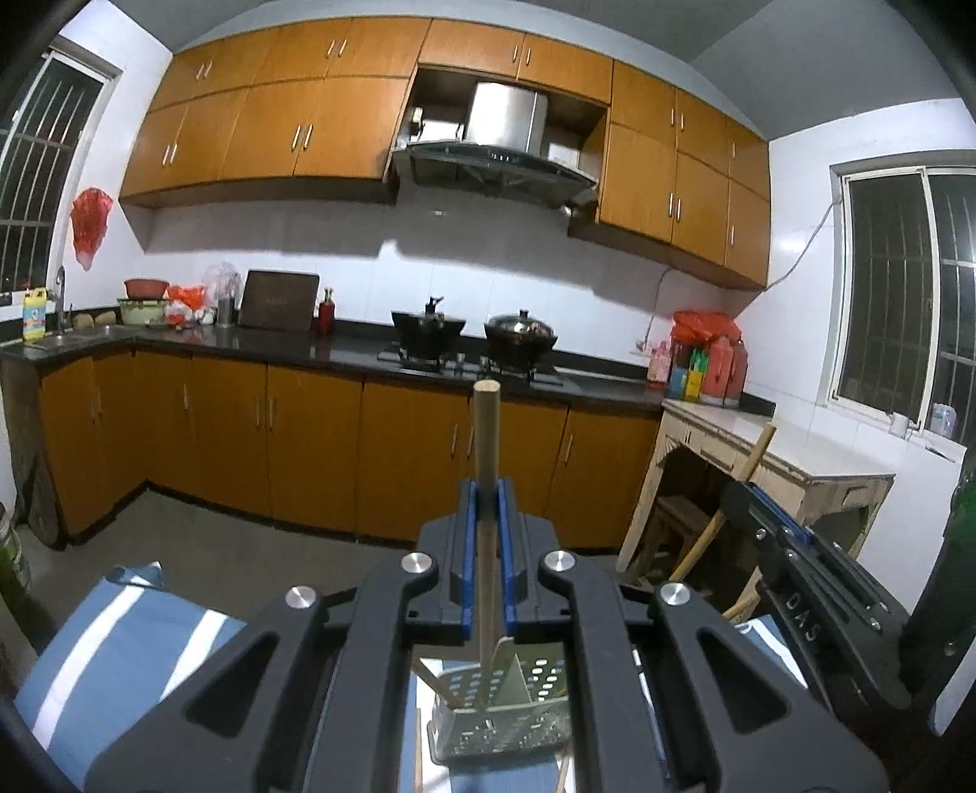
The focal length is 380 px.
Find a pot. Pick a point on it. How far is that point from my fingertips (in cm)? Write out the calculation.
Where the fingertips would meet: pixel (486, 495), depth ≈ 13.1 cm
Pot: pixel (428, 334), depth ≈ 146.6 cm
Forward = object depth − fingertip depth = 146.6 − 13.1 = 133.5 cm
Right of the fingertips ≈ -23.3 cm
Down from the fingertips ≈ -28.7 cm
Distance = √(forward² + right² + down²) = √(133.5² + (-23.3)² + (-28.7)²) = 138.5 cm
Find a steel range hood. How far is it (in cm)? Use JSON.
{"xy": [496, 158], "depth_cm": 127.8}
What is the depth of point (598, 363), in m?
1.981
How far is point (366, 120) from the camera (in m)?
1.219
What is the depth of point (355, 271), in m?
1.726
